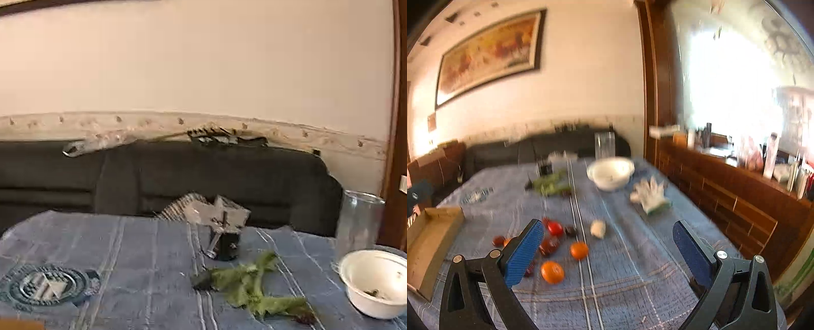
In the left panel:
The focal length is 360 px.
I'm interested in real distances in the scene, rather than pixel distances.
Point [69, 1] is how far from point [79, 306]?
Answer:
1.64 metres
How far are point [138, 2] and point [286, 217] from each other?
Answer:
1.22 metres
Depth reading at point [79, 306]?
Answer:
0.42 metres
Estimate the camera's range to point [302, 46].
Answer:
1.62 metres
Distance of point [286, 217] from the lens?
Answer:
1.45 metres
